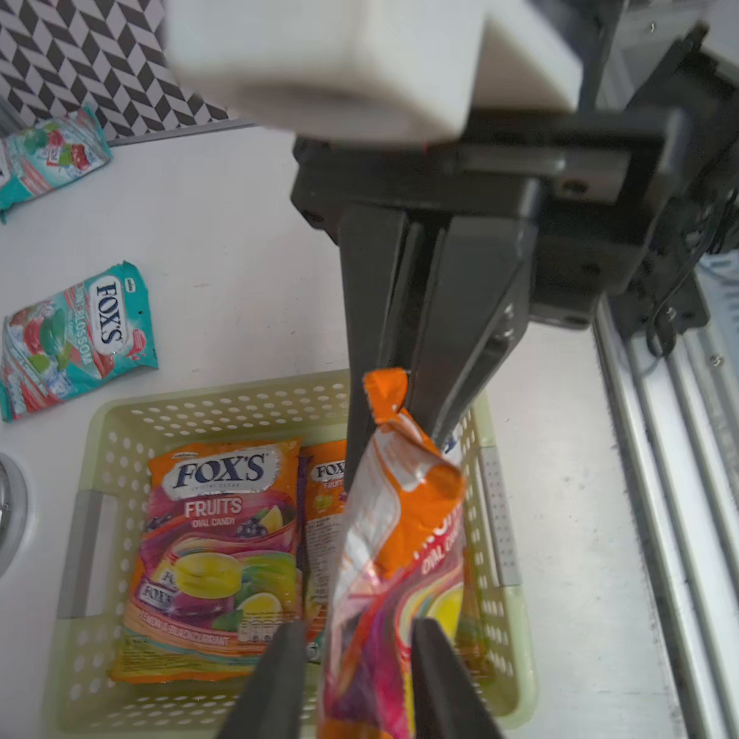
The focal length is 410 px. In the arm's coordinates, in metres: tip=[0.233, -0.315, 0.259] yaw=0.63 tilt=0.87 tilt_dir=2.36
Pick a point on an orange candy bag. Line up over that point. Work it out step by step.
Orange candy bag: at (389, 531)
Going straight down, the gripper lands at: (336, 628)
Offset right in the image ≈ 0.013 m
Offset up in the image ≈ 0.020 m
Image right, in the arm's axes = (cos(yaw), sin(yaw)) = (cos(0.63), sin(0.63)) = (0.808, 0.589)
Image up, in the arm's axes = (-sin(yaw), cos(yaw)) = (-0.589, 0.808)
Move = offset right × image right + offset up × image up = 0.013 × (0.808, 0.589) + 0.020 × (-0.589, 0.808) = (-0.001, 0.024) m
Goal = tip + move = (0.233, -0.315) + (-0.001, 0.024) = (0.232, -0.291) m
Length of the move = √((-0.001)² + 0.024²) = 0.024 m
Lined up before moving (within 0.02 m)? 0.024 ≥ 0.02, so no
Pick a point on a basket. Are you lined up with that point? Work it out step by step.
Basket: at (217, 550)
Going straight down, the gripper lands at: (336, 628)
Offset right in the image ≈ -0.127 m
Offset up in the image ≈ 0.027 m
Image right, in the arm's axes = (cos(yaw), sin(yaw)) = (cos(0.63), sin(0.63)) = (0.808, 0.589)
Image up, in the arm's axes = (-sin(yaw), cos(yaw)) = (-0.589, 0.808)
Move = offset right × image right + offset up × image up = -0.127 × (0.808, 0.589) + 0.027 × (-0.589, 0.808) = (-0.119, -0.053) m
Goal = tip + move = (0.233, -0.315) + (-0.119, -0.053) = (0.114, -0.368) m
Length of the move = √((-0.119)² + (-0.053)²) = 0.130 m
Lined up (within 0.02 m)? 0.130 ≥ 0.02, so no
